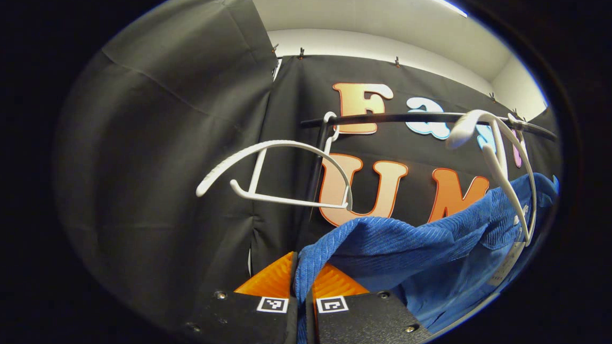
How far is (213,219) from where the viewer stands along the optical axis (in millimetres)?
497

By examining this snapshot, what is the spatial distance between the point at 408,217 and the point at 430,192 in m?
0.137

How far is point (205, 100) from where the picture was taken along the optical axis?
0.394 metres

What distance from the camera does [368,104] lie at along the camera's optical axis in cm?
62.3

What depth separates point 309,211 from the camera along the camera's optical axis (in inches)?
11.00

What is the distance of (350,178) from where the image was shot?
57.9 cm

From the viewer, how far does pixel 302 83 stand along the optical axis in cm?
71.8

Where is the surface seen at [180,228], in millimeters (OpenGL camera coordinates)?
(-352, -181, -359)

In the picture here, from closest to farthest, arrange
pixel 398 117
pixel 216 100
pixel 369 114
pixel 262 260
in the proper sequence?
pixel 398 117, pixel 369 114, pixel 216 100, pixel 262 260

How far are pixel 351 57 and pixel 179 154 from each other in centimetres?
95.0

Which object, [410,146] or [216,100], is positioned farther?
[410,146]

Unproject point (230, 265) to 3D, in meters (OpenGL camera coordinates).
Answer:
(-0.303, -0.432, -0.546)

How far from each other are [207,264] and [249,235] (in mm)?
240

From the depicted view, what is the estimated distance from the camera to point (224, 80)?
17.33 inches

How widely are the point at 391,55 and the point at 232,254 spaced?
1.436 metres

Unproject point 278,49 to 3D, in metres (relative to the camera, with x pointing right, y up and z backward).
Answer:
(-0.175, 0.897, -0.816)

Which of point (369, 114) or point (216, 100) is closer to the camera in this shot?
point (369, 114)

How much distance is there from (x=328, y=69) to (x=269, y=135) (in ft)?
1.607

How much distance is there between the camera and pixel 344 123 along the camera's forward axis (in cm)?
28.7

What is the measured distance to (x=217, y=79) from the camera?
40.7 centimetres

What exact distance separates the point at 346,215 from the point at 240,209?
0.410 metres

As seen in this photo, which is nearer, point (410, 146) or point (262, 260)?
point (410, 146)

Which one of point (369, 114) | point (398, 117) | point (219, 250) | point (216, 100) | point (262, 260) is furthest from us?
point (262, 260)
